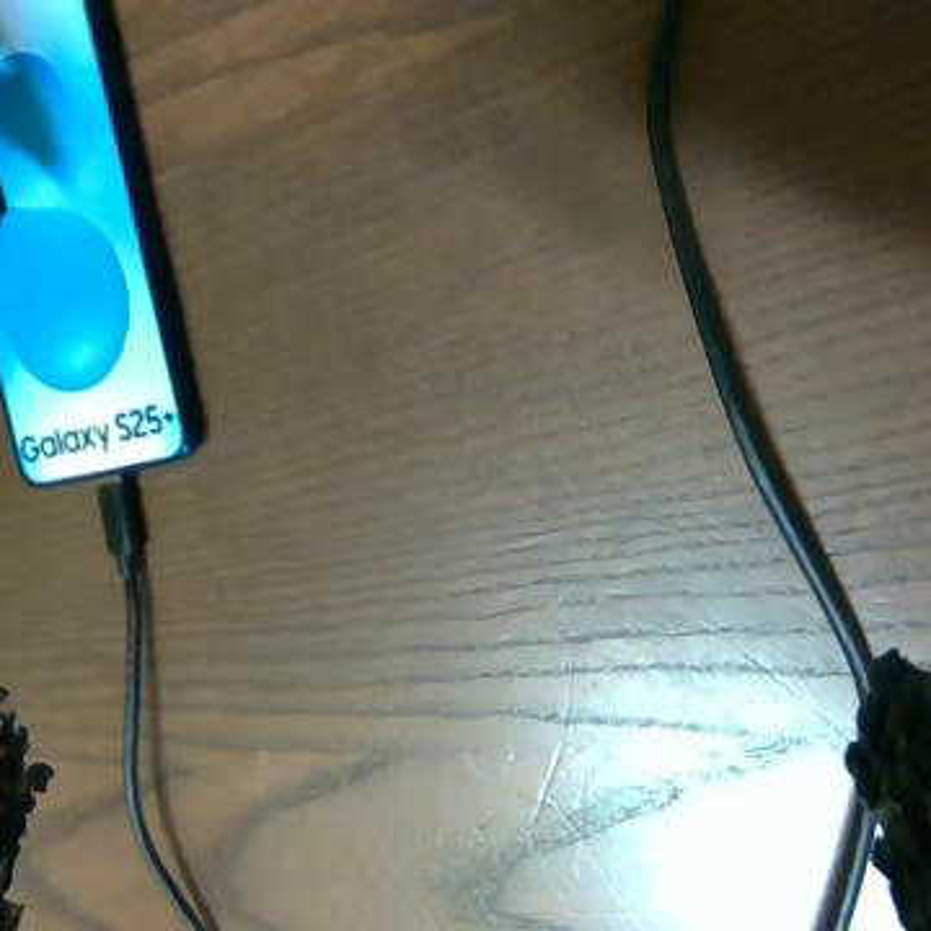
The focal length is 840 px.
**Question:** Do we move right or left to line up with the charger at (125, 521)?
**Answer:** Hmm, left.

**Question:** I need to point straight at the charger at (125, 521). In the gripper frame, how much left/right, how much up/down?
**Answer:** It's 9.0 cm to the left and 5.6 cm down.

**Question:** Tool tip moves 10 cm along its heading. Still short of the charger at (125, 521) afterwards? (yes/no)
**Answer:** Yes.

